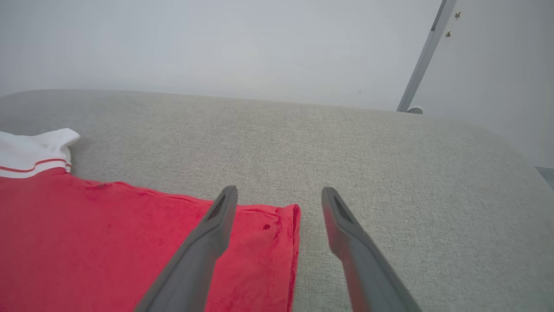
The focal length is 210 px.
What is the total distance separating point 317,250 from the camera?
0.192 metres

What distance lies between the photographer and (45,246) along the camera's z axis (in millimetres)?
183

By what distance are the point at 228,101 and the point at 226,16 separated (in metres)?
0.200

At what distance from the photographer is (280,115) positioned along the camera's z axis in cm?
35.0

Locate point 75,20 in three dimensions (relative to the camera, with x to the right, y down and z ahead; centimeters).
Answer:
(-47.7, -32.3, 48.3)

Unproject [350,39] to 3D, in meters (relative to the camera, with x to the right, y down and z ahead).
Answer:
(0.157, -0.242, 0.445)

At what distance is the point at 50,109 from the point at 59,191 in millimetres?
266

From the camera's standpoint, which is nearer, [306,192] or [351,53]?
[306,192]

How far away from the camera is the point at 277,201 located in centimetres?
22.6

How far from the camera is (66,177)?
0.231 m

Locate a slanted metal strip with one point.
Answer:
(426,56)

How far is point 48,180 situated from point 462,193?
466 mm

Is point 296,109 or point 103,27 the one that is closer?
point 296,109

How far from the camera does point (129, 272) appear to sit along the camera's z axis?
17.5 cm

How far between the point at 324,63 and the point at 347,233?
0.480 metres

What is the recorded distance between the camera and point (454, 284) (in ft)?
0.569

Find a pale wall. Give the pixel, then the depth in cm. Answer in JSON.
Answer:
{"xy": [216, 43], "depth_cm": 48.5}

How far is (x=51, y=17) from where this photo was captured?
48.3 centimetres

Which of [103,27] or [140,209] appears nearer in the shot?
[140,209]
